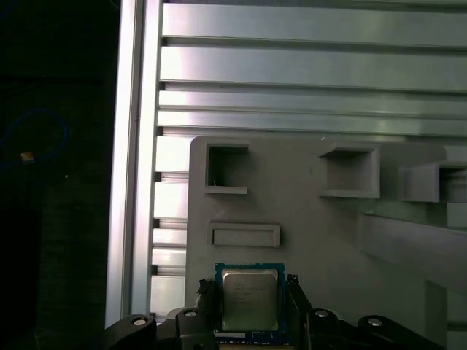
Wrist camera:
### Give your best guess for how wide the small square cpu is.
about 0.029 m

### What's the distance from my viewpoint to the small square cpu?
about 0.143 m

